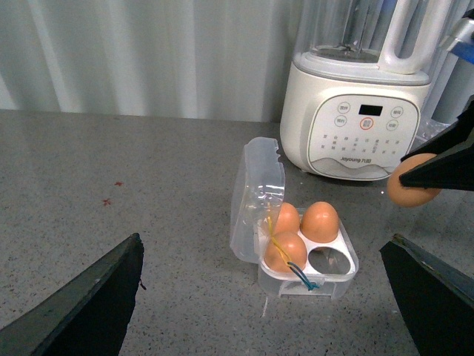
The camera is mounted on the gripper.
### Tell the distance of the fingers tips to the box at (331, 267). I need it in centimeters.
22.0 centimeters

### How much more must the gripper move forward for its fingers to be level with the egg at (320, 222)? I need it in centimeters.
17.0 centimeters

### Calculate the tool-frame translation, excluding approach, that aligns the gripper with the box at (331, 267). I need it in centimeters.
right: 8.6 centimeters, down: 15.1 centimeters

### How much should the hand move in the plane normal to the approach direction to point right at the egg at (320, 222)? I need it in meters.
right: 0.079 meters, down: 0.122 meters

